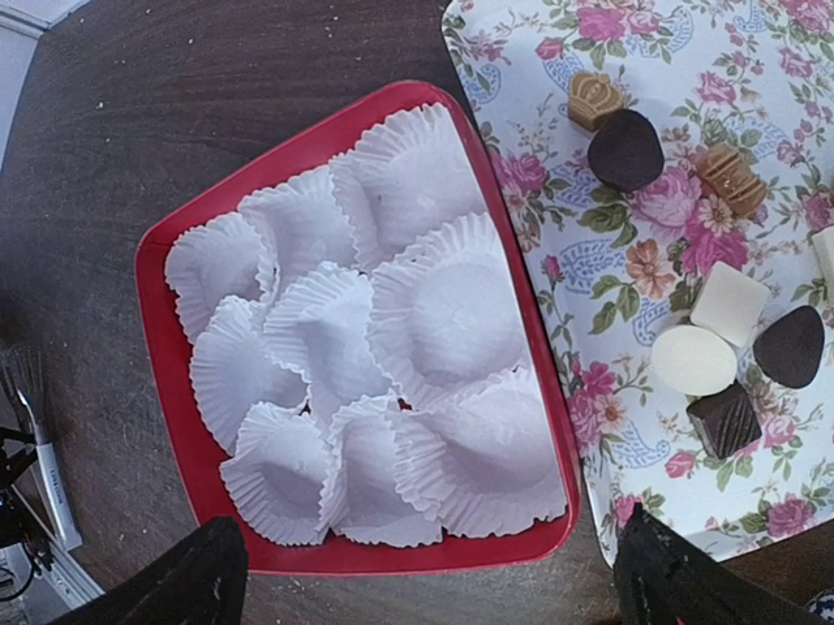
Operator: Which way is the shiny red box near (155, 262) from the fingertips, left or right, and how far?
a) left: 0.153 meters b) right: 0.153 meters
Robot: a)
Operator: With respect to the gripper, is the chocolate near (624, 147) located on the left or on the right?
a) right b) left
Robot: a)
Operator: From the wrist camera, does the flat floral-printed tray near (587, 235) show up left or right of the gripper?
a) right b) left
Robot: a)
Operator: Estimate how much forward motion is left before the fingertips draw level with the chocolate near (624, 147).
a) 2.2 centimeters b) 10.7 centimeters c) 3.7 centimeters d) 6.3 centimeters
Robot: b)
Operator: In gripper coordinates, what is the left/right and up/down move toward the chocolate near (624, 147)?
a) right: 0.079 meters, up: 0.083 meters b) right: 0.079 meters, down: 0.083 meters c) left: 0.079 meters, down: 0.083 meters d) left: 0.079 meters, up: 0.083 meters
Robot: a)
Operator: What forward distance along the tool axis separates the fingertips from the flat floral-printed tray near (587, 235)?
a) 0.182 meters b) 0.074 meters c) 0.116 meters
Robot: c)
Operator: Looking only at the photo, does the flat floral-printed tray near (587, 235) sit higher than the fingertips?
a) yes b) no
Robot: a)
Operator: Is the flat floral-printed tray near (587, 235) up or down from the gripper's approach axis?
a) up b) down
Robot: a)
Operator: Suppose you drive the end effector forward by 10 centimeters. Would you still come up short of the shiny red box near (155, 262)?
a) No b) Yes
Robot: b)
